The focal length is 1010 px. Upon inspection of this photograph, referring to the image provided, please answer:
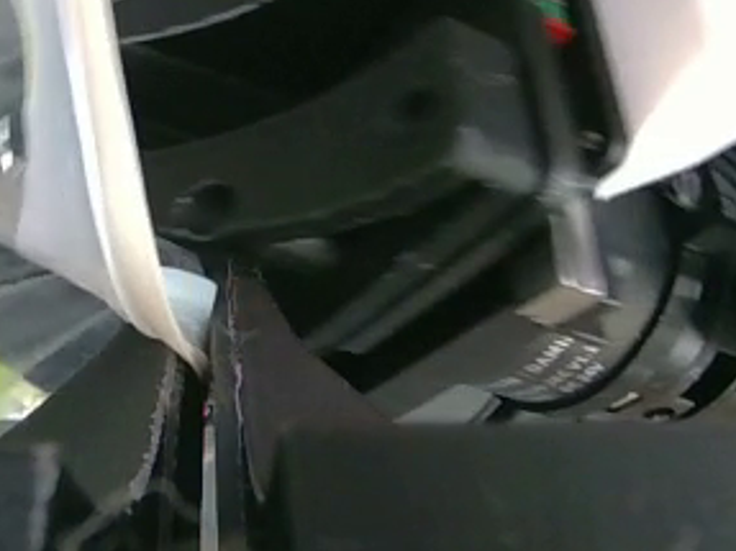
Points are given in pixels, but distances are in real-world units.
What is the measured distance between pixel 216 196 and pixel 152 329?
3.4cm

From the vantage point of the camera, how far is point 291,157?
13.5cm

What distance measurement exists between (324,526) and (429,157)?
87mm

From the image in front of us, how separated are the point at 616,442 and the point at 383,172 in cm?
9.0

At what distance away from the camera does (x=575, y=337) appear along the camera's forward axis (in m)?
0.162

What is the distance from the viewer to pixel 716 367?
19.0 cm

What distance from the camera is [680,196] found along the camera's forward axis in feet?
0.591

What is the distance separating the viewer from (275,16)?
0.505 feet

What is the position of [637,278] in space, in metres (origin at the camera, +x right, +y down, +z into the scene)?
(0.043, 0.000, 0.173)

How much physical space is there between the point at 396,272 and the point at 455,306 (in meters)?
0.014

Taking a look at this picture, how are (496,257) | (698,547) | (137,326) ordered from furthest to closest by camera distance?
(496,257) → (137,326) → (698,547)

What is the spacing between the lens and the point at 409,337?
0.501ft

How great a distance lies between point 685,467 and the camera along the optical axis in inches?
1.44

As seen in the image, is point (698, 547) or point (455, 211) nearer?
point (698, 547)

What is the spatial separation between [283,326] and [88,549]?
0.069 m

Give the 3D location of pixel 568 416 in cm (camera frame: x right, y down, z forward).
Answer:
(3.6, 2.5, 19.4)

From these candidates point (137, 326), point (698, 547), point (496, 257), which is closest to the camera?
point (698, 547)

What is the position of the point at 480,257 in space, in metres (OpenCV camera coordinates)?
(0.015, -0.003, 0.138)

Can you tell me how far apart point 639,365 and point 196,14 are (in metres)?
0.095

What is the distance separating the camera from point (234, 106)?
0.562 ft

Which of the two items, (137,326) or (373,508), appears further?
(137,326)

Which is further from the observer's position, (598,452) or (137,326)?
(137,326)

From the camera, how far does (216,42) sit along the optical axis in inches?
6.25
